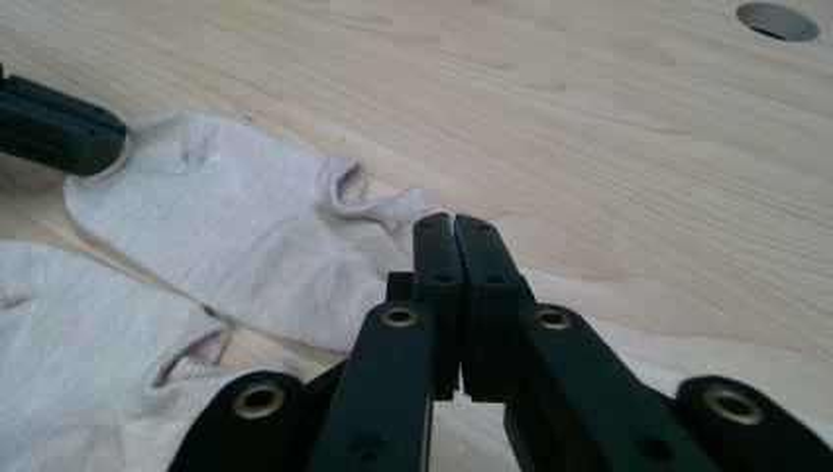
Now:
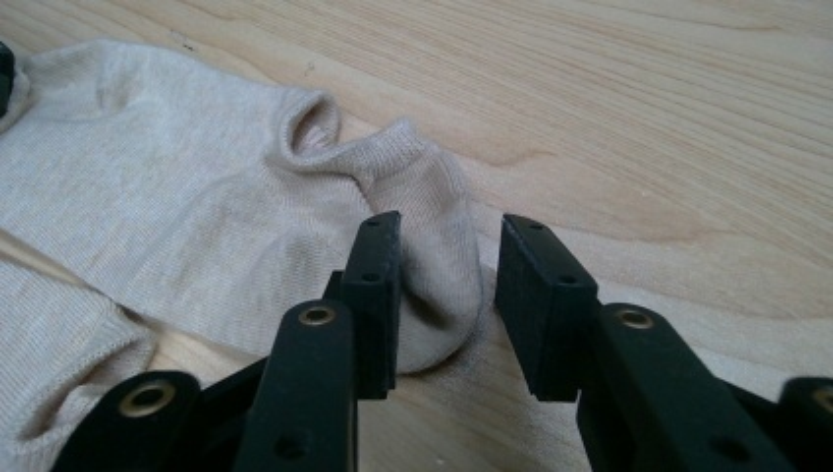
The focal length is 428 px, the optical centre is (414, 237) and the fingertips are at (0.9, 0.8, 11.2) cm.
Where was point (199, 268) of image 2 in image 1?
[268, 283]
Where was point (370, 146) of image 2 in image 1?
[395, 202]
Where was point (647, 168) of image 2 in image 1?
[587, 227]
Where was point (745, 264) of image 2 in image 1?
[651, 298]
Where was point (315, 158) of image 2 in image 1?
[357, 208]
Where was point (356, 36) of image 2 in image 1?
[377, 117]
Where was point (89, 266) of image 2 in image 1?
[182, 279]
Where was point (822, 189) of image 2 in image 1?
[706, 249]
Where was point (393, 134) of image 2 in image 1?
[411, 196]
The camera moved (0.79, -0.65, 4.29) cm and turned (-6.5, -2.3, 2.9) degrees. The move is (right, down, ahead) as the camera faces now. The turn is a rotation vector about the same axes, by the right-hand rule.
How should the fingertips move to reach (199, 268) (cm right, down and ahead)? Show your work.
Match in image 1: (268, 283)
Lens distortion: small
With the camera's turn undone = (268, 283) rotated by (6.5, 2.3, -2.9) degrees = (289, 241)
Parallax in x = 289 - 199 = 90 px
Pixels from centre = 289 - 414 = -125 px
Depth = (focal length × move right - pixels from centre × move ahead) / parallax = (428 × 0.79 - (-125) × 4.29) / 90 = (338.12 - (-536.25)) / 90 = 874.37 / 90 = 9.7 cm
Right of the camera = (x - centre x) × depth / focal length = (199 - 414) × 9.7 / 428 = -4.9 cm
Down from the camera = (y - centre y) × depth / focal length = (268 - 237) × 9.7 / 428 = 0.7 cm
From the fingertips = (right, down, depth) - fingertips = (-4.9, 0.7, 9.7) - (0.9, 0.8, 11.2) = (-5.8, -0.1, -1.5) cm
Between the fingers? no
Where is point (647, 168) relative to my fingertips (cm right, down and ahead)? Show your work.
Match in image 1: (587, 227)
Lens distortion: small
With the camera's turn undone = (587, 227) rotated by (6.5, 2.3, -2.9) degrees = (607, 168)
Parallax in x = 607 - 647 = -40 px
Pixels from centre = 607 - 414 = 193 px
Depth = (focal length × move right - pixels from centre × move ahead) / parallax = (428 × 0.79 - 193 × 4.29) / (-40) = (338.12 - 827.97) / (-40) = -489.85 / (-40) = 12.2 cm
Right of the camera = (x - centre x) × depth / focal length = (647 - 414) × 12.2 / 428 = 6.6 cm
Down from the camera = (y - centre y) × depth / focal length = (168 - 237) × 12.2 / 428 = -2.0 cm
From the fingertips = (right, down, depth) - fingertips = (6.6, -2.0, 12.2) - (0.9, 0.8, 11.2) = (5.7, -2.8, 1.0) cm
Between the fingers? no
